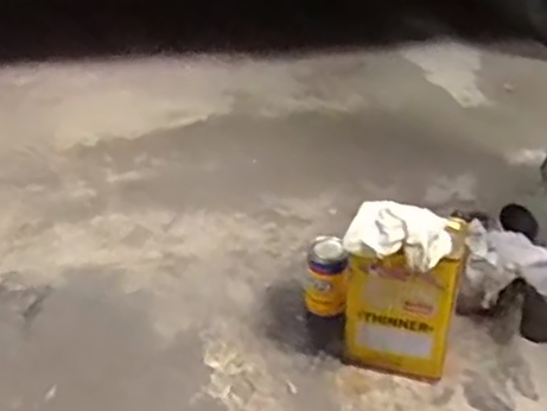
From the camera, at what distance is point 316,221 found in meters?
1.733

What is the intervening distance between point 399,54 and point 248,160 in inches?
27.23

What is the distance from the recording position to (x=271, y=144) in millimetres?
2052

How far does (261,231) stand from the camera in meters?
1.675

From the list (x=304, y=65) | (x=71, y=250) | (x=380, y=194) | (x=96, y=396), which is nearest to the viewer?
(x=96, y=396)

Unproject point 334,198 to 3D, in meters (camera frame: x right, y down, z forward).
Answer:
(0.149, -0.016, 1.894)

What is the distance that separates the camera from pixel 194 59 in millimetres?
2276

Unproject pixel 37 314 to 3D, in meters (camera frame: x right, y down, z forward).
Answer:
(-0.400, 0.184, 1.316)

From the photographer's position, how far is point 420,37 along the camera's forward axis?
246.1cm

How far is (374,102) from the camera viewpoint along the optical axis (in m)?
2.118

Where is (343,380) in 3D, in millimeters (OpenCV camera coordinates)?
(116, 291, 1277)

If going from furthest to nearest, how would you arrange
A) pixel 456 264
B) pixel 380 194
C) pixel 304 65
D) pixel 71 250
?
pixel 304 65, pixel 380 194, pixel 71 250, pixel 456 264

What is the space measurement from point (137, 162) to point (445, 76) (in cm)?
104.1

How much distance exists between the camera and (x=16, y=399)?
128.1 cm

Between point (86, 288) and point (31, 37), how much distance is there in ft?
4.239

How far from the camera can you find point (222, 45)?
8.452 feet

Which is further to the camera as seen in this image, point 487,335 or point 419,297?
point 487,335

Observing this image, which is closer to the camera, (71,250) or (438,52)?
(71,250)

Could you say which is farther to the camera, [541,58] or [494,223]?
[541,58]

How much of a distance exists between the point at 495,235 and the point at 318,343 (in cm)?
37.2

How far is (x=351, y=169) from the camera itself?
75.45 inches

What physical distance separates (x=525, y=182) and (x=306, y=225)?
1.827 ft

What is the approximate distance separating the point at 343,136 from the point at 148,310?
796 millimetres
